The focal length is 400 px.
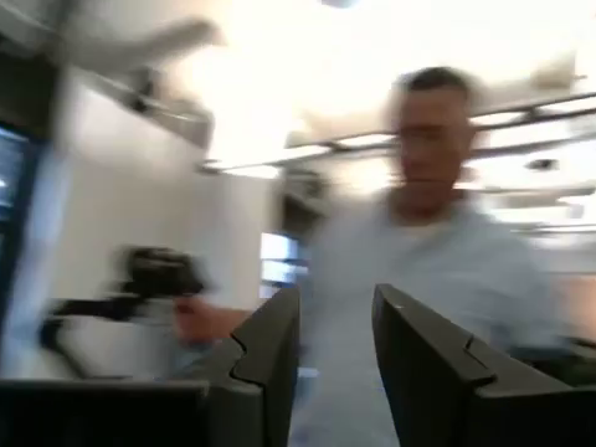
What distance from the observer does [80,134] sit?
279.0cm

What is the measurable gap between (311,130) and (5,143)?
81.69 inches

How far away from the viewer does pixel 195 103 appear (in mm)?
3197

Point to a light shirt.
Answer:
(428, 248)

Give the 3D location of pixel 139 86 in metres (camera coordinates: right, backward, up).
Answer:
(-1.193, -3.014, 1.032)

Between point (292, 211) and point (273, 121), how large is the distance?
993mm

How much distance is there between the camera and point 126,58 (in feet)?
9.445

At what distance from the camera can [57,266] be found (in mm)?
2651

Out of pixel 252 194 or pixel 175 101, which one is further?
pixel 252 194

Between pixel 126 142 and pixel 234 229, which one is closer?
pixel 126 142

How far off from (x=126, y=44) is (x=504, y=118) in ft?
8.245

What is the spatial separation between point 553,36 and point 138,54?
2.519 metres

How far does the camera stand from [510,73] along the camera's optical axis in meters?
2.131

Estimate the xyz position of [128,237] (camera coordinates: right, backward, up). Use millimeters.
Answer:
(-1258, -2963, -107)

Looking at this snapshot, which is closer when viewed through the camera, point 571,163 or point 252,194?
point 571,163

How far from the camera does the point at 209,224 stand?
337.0cm

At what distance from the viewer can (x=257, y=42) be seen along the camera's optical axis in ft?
8.196

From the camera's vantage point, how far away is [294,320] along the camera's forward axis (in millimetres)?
83
